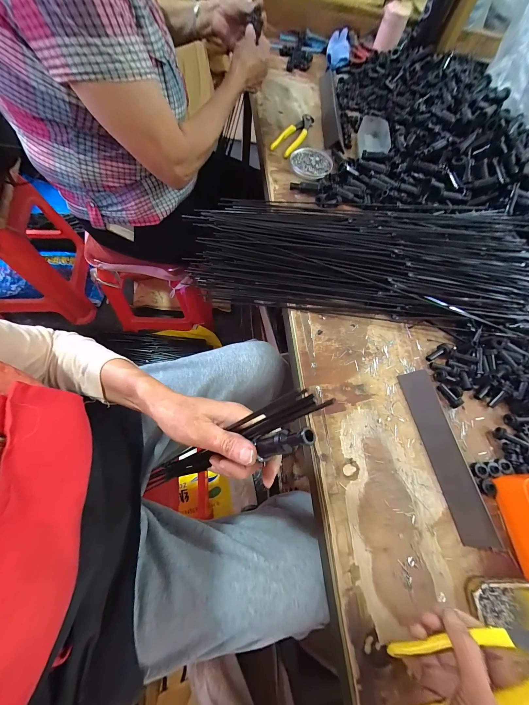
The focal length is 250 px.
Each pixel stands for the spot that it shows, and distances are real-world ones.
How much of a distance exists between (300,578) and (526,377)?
437 millimetres

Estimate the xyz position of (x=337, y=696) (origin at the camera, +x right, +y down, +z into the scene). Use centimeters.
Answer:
(19.3, 91.6, 66.4)

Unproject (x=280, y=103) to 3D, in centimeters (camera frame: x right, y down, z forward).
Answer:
(3.9, -62.1, 62.3)

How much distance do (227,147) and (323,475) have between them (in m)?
0.86

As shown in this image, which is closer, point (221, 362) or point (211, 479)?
point (221, 362)

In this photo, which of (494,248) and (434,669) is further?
(494,248)

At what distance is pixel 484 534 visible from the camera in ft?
0.98

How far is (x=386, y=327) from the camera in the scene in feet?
1.36

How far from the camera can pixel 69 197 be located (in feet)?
1.87

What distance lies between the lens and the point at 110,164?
518 mm

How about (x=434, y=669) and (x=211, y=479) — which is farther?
(x=211, y=479)

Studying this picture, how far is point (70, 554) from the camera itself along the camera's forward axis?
21.2cm

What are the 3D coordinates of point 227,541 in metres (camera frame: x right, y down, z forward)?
(-0.053, 0.268, 0.354)

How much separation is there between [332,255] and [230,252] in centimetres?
16.7

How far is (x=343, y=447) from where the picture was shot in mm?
336

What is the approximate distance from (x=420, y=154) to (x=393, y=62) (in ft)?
1.34

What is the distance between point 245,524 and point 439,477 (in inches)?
11.54

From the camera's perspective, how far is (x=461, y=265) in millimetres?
402

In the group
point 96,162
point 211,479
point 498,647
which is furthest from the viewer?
point 211,479

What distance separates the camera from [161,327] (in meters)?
1.04

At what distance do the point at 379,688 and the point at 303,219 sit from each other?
617 millimetres

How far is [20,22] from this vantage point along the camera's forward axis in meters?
0.33

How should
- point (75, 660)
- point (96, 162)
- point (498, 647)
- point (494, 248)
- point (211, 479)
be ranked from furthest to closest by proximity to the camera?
point (211, 479) → point (96, 162) → point (494, 248) → point (75, 660) → point (498, 647)
